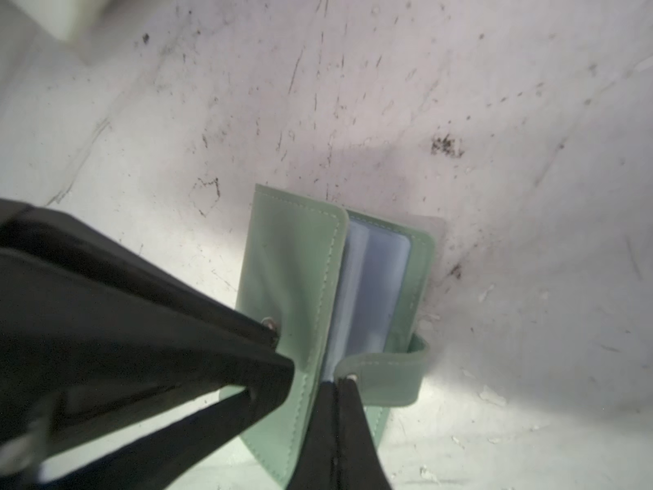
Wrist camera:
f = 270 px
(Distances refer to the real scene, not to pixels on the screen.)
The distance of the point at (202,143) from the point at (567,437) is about 8.6 in.
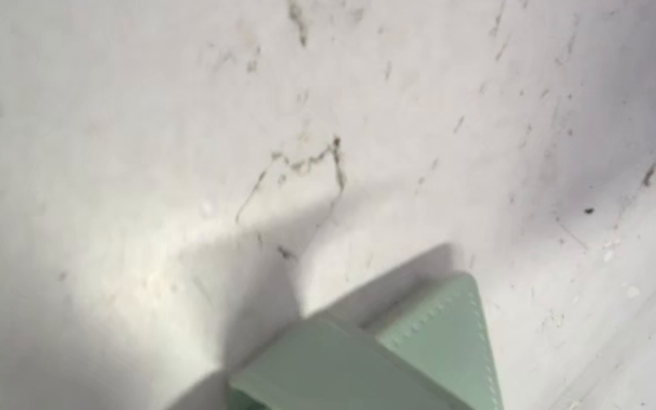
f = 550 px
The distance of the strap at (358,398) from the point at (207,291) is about 1.3 in.
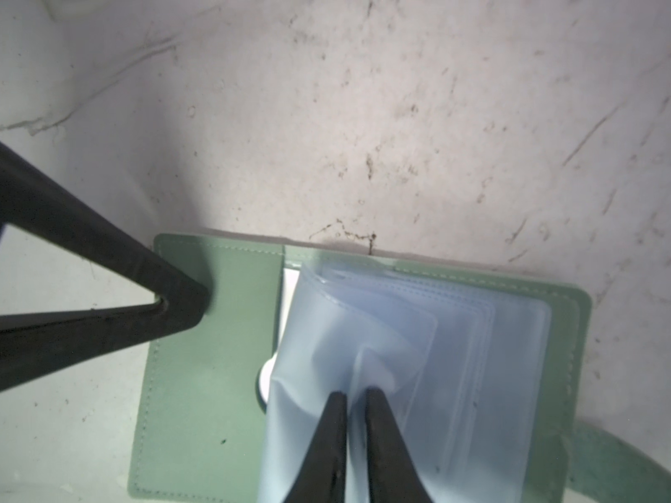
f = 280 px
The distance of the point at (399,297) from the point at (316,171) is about 2.1 in.
